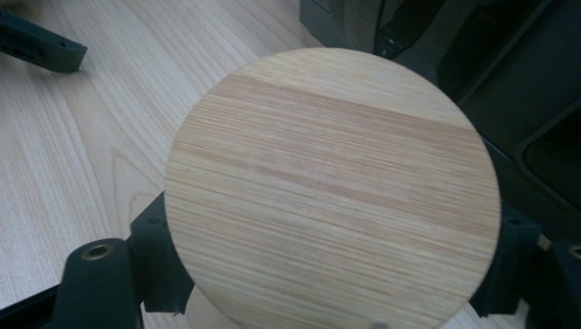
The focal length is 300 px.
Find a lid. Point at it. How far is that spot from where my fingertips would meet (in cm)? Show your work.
Where the fingertips would meet: at (313, 182), depth ≈ 11.2 cm
Lid: at (332, 185), depth ≈ 6.2 cm
Ahead = object depth − fingertip depth = 6.2 − 11.2 = -5.0 cm
Right of the fingertips ≈ 0.0 cm
Down from the fingertips ≈ -0.2 cm
Distance = √(ahead² + right² + down²) = √((-5.0)² + 0.0² + (-0.2)²) = 5.0 cm
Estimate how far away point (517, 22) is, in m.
0.09
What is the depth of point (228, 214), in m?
0.06
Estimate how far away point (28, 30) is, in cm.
15.8
